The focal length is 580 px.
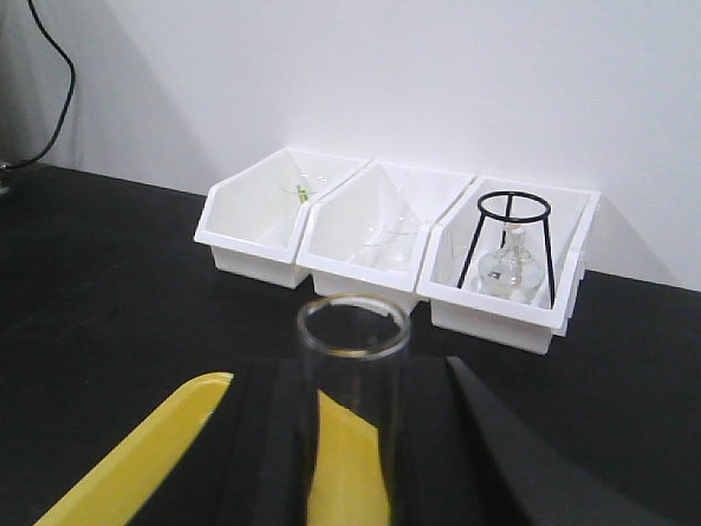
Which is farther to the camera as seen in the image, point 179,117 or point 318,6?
point 179,117

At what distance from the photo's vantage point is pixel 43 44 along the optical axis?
1084 mm

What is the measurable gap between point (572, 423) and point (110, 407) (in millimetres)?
450

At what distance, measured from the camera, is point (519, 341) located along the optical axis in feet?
2.13

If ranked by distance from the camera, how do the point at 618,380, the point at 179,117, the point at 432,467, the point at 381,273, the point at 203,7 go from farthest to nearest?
1. the point at 179,117
2. the point at 203,7
3. the point at 381,273
4. the point at 618,380
5. the point at 432,467

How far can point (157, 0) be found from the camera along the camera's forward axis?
3.046 feet

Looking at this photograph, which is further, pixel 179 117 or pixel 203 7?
pixel 179 117

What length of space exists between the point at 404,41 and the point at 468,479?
2.520ft

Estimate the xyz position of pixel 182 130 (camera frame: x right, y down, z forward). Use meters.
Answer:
(-0.297, -0.235, 1.027)

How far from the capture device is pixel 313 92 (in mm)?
874

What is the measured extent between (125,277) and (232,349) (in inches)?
9.75

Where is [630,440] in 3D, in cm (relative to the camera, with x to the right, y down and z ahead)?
(25.2, 16.0, 53.9)

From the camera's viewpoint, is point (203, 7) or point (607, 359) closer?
point (607, 359)

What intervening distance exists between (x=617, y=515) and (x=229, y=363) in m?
0.61

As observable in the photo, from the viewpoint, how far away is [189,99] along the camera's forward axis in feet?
3.24

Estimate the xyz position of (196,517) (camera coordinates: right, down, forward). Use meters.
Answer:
(-0.019, 0.031, 0.073)

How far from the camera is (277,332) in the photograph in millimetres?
695

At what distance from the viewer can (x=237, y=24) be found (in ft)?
2.90

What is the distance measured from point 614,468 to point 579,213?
0.33 metres

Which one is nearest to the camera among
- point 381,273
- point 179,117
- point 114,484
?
point 114,484

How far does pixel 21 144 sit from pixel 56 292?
0.62 m

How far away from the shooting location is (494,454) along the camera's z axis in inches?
3.18

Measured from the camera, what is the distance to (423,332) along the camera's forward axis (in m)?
0.69
